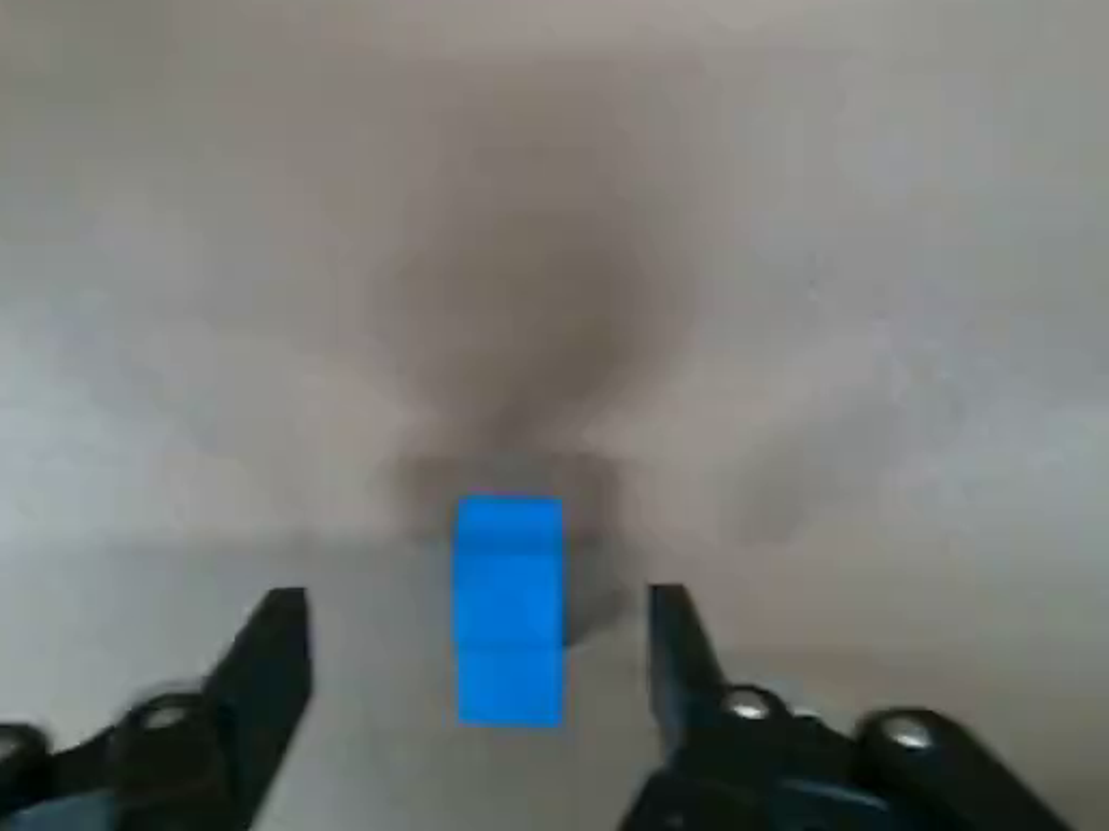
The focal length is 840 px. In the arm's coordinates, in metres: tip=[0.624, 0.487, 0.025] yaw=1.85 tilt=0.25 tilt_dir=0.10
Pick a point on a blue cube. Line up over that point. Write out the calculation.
Blue cube: at (511, 606)
Spot straight below the gripper: (484, 609)
Error right in the picture: about 0.007 m
Error up in the picture: about 0.014 m
Picture right, in the arm's axes = (cos(yaw), sin(yaw)) = (cos(1.85), sin(1.85)) = (-0.276, 0.961)
Picture up, in the arm's axes = (-sin(yaw), cos(yaw)) = (-0.961, -0.276)
Move = error right * picture right + error up * picture up = 0.007 * (-0.276, 0.961) + 0.014 * (-0.961, -0.276) = (-0.015, 0.003) m
New position = tip + move = (0.624, 0.487) + (-0.015, 0.003) = (0.609, 0.490) m
Length of the move = sqrt((-0.015)^2 + 0.003^2) = 0.015 m
Already lined up (within 0.02 m)? 0.015 < 0.02, so yes
